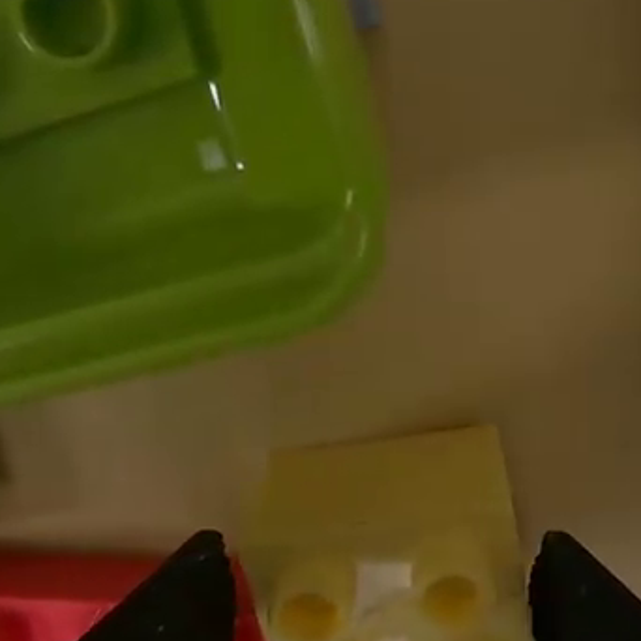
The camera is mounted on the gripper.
Question: With x set to the red studded plastic brick at pixel <15, 600>'s center column, would img[:, x:] contain the pale yellow studded plastic block at pixel <388, 491>'s center?
Answer: yes

Question: From the camera's view, which side of the gripper, left or right, is the same side the red studded plastic brick at pixel <15, 600> is on?
Answer: left

